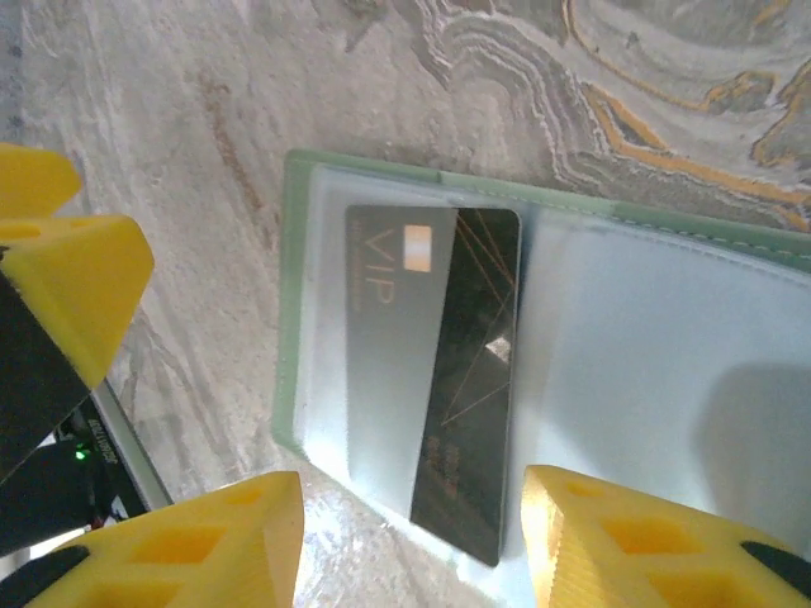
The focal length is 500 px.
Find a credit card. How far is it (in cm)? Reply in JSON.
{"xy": [432, 278], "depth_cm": 12.4}
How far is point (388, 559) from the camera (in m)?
0.156
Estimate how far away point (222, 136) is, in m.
0.199
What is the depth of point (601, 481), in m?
0.082
